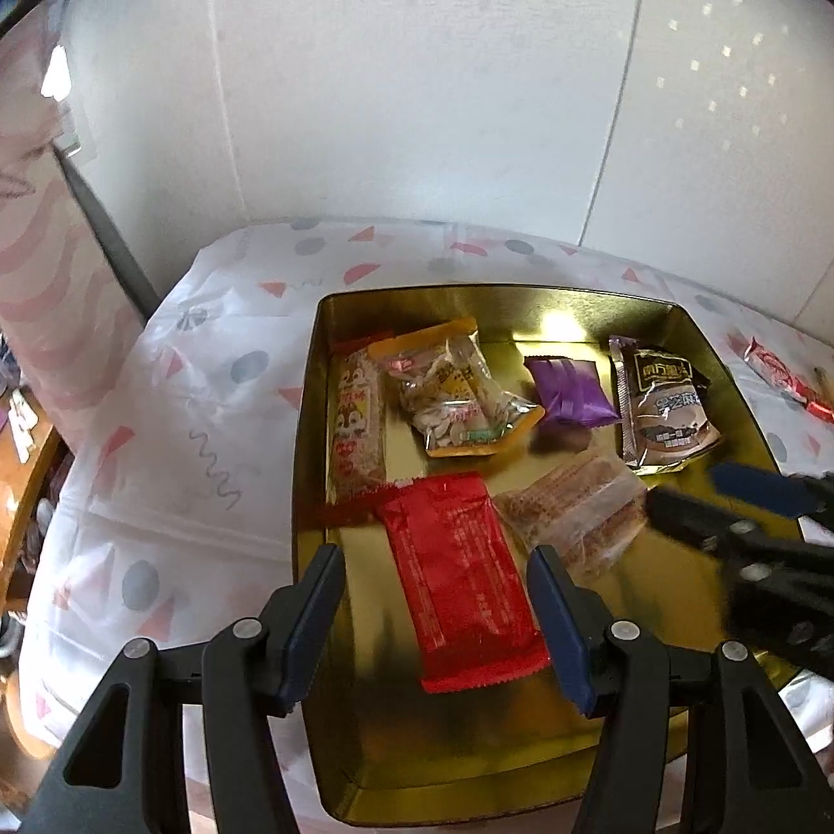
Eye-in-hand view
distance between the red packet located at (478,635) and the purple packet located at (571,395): 15 centimetres.
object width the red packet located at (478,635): 5 centimetres.
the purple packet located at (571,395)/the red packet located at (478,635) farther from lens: The purple packet.
